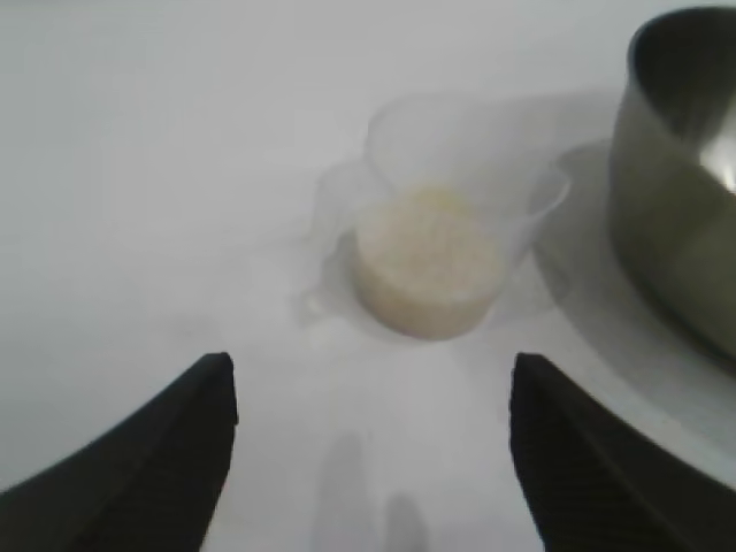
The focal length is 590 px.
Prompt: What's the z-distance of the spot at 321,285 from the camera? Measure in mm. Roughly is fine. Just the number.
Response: 247

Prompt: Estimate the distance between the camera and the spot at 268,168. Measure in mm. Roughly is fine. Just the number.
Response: 293

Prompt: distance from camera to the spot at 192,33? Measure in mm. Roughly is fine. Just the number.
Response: 367

